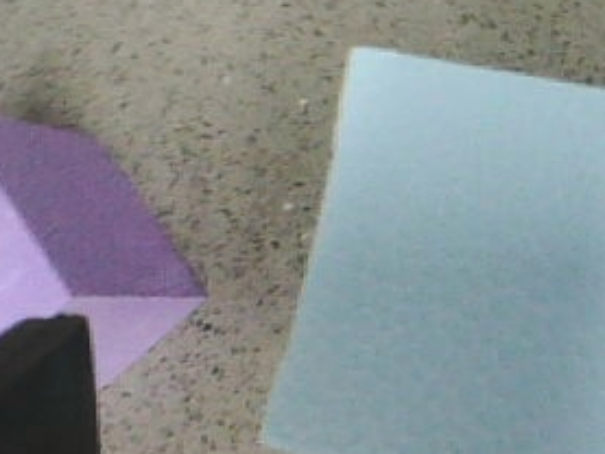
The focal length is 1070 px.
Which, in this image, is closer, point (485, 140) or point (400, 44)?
point (485, 140)

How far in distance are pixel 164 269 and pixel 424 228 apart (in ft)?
0.491

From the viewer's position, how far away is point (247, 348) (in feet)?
0.966

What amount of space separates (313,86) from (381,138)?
0.140 m

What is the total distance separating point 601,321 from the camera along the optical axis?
0.141m

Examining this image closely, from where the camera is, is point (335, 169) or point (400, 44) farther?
point (400, 44)

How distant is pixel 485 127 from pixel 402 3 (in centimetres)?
14.3

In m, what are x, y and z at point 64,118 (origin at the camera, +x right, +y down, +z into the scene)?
(-0.069, -0.032, 0.325)

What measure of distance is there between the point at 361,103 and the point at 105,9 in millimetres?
184

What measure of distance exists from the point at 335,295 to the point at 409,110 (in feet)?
0.095

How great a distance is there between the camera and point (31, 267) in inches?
9.88

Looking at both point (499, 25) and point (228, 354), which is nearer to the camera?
point (499, 25)

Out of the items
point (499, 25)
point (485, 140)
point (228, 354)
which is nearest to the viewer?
point (485, 140)

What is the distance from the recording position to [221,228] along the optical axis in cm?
30.1

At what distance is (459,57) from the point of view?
0.906ft

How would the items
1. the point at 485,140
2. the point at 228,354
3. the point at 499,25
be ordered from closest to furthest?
1. the point at 485,140
2. the point at 499,25
3. the point at 228,354

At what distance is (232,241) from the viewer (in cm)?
29.9

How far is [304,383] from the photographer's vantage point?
0.157m

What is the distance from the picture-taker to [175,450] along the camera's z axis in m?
0.301

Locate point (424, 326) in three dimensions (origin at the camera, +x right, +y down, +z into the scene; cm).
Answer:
(1.7, 1.4, 15.1)

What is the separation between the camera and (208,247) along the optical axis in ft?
0.990

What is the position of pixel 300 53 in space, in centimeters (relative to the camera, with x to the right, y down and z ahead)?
(-0.1, -4.8, 29.5)

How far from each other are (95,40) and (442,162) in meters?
0.195
